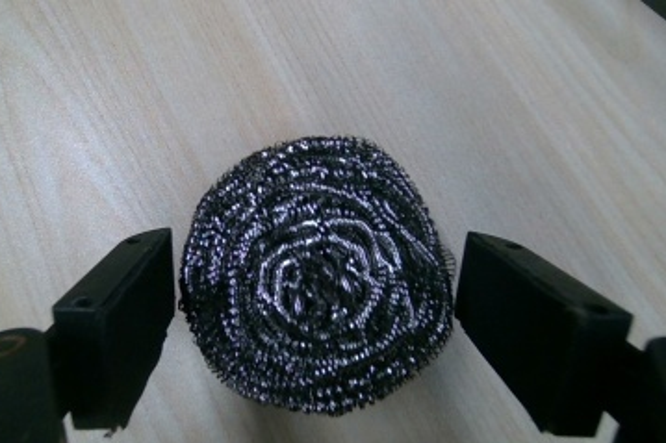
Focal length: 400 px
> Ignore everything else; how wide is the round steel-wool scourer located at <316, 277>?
5.4 cm.
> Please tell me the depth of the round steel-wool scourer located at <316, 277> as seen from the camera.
7.8 cm.
